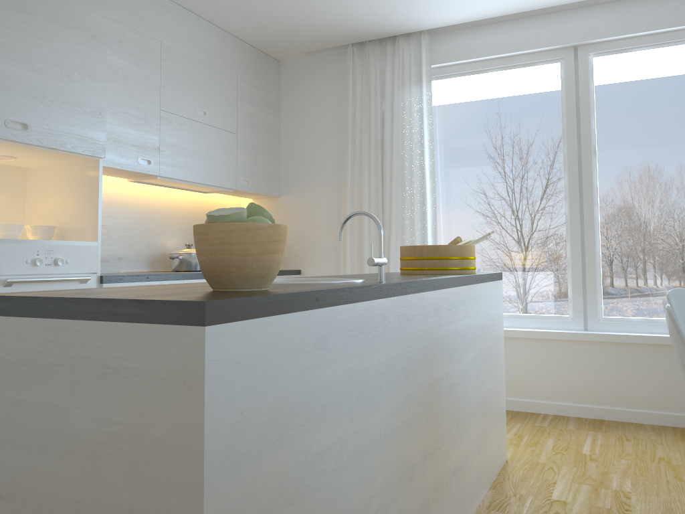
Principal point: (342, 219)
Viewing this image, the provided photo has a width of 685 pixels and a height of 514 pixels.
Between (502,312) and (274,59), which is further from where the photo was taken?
(274,59)

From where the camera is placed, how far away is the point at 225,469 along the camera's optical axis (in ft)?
3.15

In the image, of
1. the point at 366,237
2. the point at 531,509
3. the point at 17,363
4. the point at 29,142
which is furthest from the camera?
the point at 366,237

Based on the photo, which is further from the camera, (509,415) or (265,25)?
(265,25)

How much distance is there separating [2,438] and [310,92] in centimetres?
403

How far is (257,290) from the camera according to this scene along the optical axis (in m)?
1.26

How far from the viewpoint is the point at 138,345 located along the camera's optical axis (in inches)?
38.9

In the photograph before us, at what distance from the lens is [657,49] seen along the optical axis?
12.6 ft

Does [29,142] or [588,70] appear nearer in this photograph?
[29,142]

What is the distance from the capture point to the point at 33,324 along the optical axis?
3.62ft

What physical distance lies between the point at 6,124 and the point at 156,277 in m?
1.14

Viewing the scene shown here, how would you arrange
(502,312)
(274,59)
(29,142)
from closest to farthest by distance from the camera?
(29,142), (502,312), (274,59)

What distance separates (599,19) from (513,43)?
0.56 m

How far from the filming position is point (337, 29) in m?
4.33

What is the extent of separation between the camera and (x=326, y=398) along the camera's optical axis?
1282 millimetres

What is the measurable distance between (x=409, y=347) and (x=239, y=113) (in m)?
3.09

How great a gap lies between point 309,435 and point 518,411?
3.15 m

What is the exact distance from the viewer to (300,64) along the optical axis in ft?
16.1

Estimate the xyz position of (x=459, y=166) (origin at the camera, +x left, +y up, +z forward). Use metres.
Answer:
(-0.86, 0.39, 4.37)

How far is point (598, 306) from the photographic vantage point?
3884 millimetres

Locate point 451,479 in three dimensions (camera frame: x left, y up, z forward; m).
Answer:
(-0.39, -0.92, 2.11)

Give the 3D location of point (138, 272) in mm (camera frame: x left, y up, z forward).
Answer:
(1304, -340, 3791)

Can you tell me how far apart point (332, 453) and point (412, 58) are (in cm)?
359
